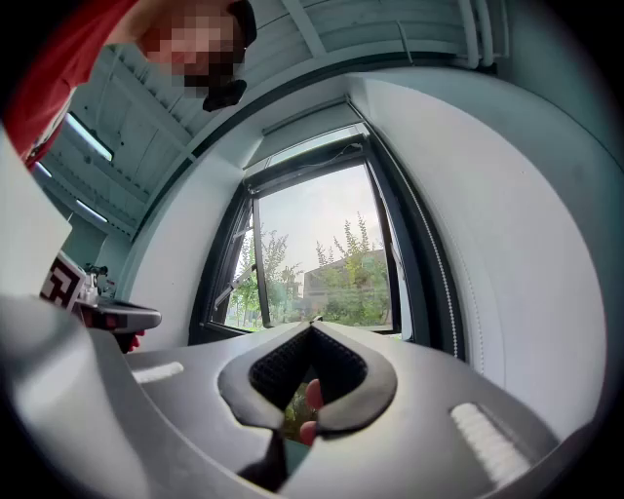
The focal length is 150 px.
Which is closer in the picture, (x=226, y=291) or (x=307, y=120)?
(x=226, y=291)

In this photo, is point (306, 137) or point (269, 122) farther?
point (269, 122)

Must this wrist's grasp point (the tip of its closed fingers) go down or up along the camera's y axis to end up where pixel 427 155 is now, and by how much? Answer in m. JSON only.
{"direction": "up", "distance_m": 0.237}

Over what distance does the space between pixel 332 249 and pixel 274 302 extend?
0.429 meters

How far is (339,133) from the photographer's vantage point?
2.004 feet

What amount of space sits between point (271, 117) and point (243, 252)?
3.838ft

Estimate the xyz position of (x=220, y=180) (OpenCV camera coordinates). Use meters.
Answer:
(-0.466, -0.358, 0.663)

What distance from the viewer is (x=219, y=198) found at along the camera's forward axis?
0.654 meters

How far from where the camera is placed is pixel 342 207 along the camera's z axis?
684 mm

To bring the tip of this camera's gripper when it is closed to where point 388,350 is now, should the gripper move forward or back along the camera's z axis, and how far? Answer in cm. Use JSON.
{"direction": "back", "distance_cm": 4.4}

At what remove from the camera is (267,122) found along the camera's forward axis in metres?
1.030

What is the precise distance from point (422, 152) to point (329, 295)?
24.63 inches

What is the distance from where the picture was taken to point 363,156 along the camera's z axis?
60.4cm

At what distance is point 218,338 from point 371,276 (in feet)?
2.083

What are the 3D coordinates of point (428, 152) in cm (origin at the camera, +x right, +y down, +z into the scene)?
(22.6, -18.6, 20.9)

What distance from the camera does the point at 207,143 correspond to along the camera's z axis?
132.3 centimetres

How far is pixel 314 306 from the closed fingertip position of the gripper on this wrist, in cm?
63.0

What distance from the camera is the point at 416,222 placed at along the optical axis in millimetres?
289

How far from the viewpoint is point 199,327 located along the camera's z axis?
446mm

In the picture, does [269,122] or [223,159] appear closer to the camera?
[223,159]

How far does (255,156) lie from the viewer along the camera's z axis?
860 mm

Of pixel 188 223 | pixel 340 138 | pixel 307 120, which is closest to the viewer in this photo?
pixel 188 223

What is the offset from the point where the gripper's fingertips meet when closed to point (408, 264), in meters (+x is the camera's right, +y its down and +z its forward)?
(0.218, -0.020, 0.180)

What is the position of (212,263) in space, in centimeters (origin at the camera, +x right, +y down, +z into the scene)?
(-41.6, 6.0, 56.0)

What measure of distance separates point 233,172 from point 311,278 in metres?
0.746

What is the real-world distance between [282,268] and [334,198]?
0.450m

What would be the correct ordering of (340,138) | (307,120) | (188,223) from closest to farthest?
(188,223)
(340,138)
(307,120)
